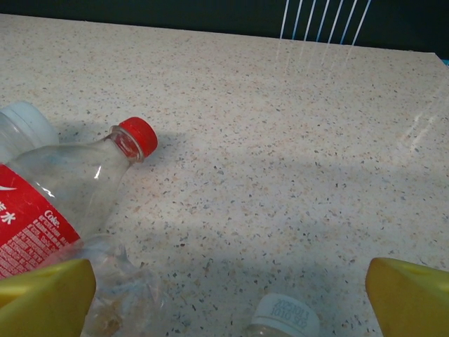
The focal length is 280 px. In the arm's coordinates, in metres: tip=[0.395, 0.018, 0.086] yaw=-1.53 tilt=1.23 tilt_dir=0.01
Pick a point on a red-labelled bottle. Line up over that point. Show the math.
Red-labelled bottle: pixel (64, 197)
Where the gripper would land: (219, 332)
Offset right in the picture ≈ -0.085 m
Offset up in the picture ≈ 0.051 m
Picture right, in the arm's axes = (cos(yaw), sin(yaw)) = (cos(-1.53), sin(-1.53)) = (0.041, -0.999)
Picture up, in the arm's axes = (-sin(yaw), cos(yaw)) = (0.999, 0.041)
Move = offset right · picture right + offset up · picture up = -0.085 · (0.041, -0.999) + 0.051 · (0.999, 0.041) = (0.047, 0.087) m
Target = tip + move = (0.395, 0.018) + (0.047, 0.087) = (0.442, 0.105) m
Length of the move = √(0.047² + 0.087²) = 0.099 m
Lined up before the move (within 0.02 m)? 0.099 ≥ 0.02, so no
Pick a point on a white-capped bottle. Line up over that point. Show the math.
White-capped bottle: pixel (284, 316)
Where the gripper would land: (219, 332)
Offset right in the picture ≈ 0.029 m
Offset up in the picture ≈ 0.001 m
Picture right, in the arm's axes = (cos(yaw), sin(yaw)) = (cos(-1.53), sin(-1.53)) = (0.041, -0.999)
Picture up, in the arm's axes = (-sin(yaw), cos(yaw)) = (0.999, 0.041)
Move = offset right · picture right + offset up · picture up = 0.029 · (0.041, -0.999) + 0.001 · (0.999, 0.041) = (0.002, -0.029) m
Target = tip + move = (0.395, 0.018) + (0.002, -0.029) = (0.397, -0.011) m
Length of the move = √(0.002² + (-0.029)²) = 0.029 m
Lined up before the move (within 0.02 m)? 0.029 ≥ 0.02, so no
